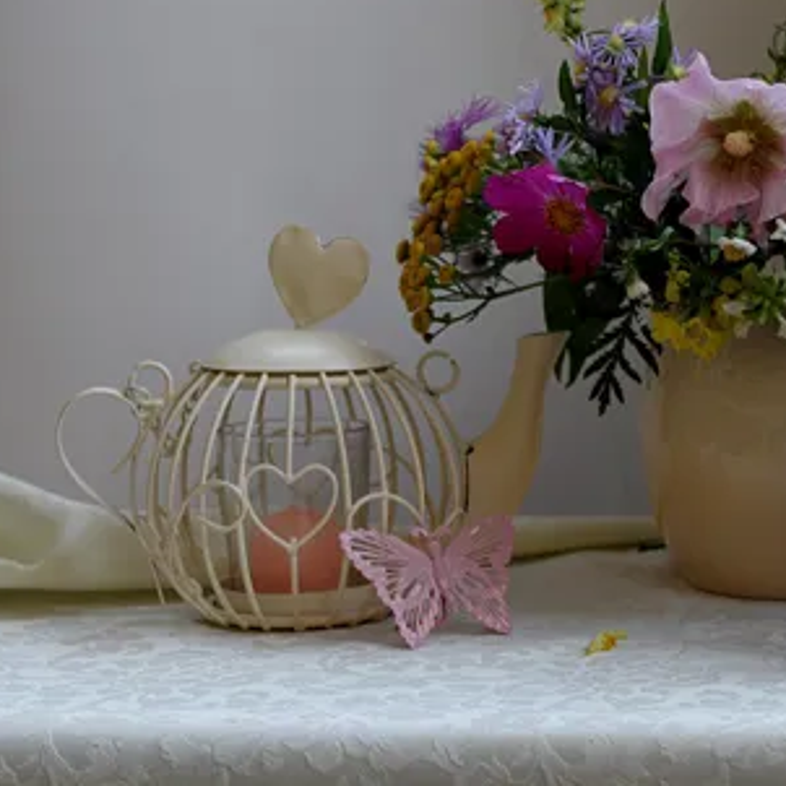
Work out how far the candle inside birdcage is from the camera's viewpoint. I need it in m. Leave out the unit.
1.18
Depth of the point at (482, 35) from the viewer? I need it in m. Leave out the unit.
1.42
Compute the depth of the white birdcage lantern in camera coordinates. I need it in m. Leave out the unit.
1.17
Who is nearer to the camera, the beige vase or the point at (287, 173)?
beige vase
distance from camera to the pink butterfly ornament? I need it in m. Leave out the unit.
1.16
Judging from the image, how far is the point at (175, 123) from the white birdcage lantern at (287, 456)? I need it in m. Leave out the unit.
0.31
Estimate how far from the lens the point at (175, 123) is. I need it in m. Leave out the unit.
1.41
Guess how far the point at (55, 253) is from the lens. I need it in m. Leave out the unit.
1.41
